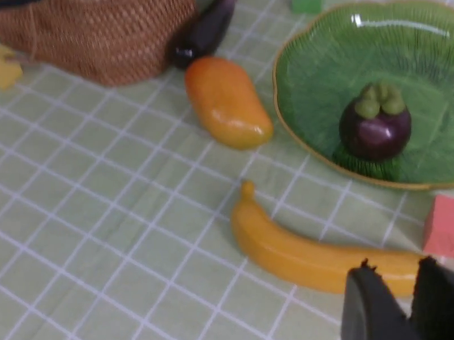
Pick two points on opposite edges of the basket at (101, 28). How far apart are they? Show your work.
Real size ≈ 22.0 cm
Opposite edges: (22, 51), (195, 10)
Size in the image = √((195 - 22)² + (51 - 10)²) = 178 px
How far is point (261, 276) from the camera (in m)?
0.45
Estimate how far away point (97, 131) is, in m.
0.57
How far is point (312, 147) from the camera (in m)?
0.51
